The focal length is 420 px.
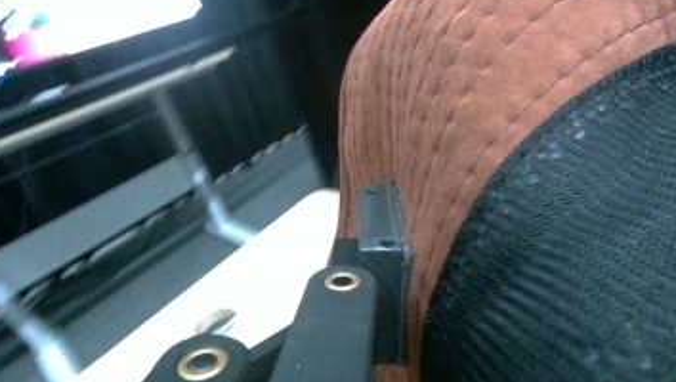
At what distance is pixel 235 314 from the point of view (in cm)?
44.3

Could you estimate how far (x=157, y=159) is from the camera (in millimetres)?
1844

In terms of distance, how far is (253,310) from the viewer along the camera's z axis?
1.440 feet

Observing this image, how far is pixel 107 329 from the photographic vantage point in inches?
58.75

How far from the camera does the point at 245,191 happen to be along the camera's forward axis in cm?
218.6

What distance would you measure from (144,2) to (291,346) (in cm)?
176.1

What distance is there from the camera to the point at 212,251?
5.762ft

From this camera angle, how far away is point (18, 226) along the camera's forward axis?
5.094ft

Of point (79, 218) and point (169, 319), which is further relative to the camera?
point (79, 218)

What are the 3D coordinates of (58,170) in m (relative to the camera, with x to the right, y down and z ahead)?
(-1.042, -0.074, 1.607)

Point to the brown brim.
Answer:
(491,96)

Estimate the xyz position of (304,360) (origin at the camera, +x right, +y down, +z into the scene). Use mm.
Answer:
(-5, 25, 61)

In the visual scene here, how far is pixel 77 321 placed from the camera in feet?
5.203

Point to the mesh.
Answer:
(606, 260)

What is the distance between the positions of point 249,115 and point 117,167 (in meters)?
0.794

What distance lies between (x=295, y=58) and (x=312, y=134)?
0.278m

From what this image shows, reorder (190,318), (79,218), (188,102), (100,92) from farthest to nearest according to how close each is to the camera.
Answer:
(188,102) > (79,218) > (100,92) > (190,318)

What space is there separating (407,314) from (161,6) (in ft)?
5.786

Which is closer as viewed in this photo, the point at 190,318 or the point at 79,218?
the point at 190,318
